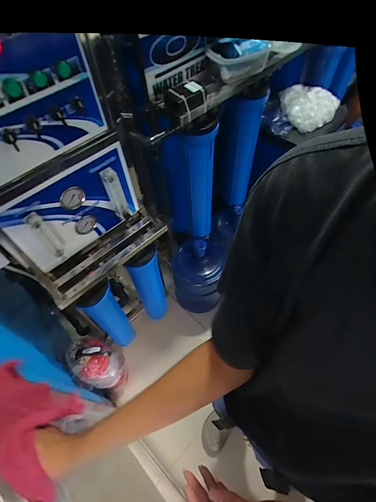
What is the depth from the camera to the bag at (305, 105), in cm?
102.7
